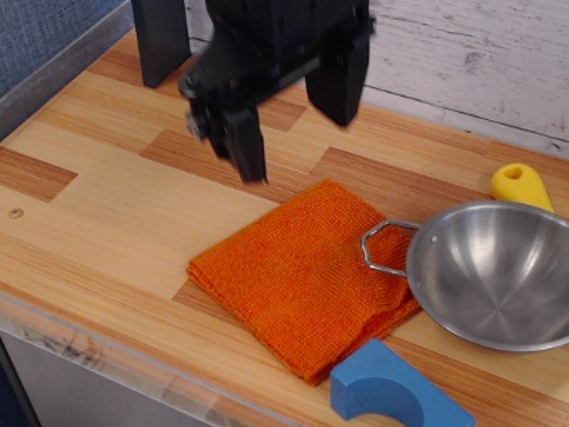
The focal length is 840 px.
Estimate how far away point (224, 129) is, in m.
0.350
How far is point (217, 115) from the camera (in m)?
0.346
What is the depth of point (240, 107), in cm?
34.3
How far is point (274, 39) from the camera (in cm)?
33.3
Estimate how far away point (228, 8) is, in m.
0.345
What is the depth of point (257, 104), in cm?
36.0
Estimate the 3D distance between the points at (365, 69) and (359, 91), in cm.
1.3
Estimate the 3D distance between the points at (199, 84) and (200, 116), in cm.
1.7
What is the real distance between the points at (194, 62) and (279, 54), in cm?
3.5
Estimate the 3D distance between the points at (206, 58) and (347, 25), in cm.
6.9
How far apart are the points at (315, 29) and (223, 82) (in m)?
0.046
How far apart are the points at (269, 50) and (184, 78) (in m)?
0.036
